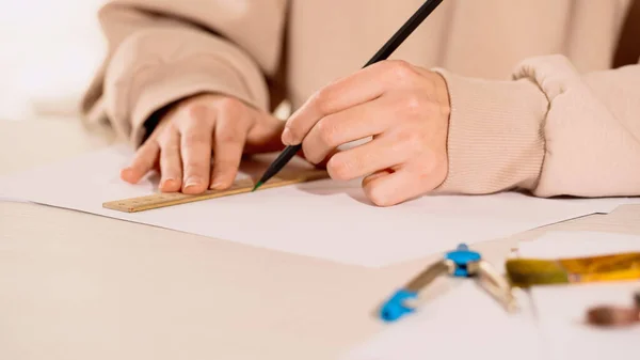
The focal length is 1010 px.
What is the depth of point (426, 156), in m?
0.744
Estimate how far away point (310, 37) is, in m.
1.071
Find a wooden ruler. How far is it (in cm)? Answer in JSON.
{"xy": [211, 194], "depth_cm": 76.3}
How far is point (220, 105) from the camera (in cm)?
89.5
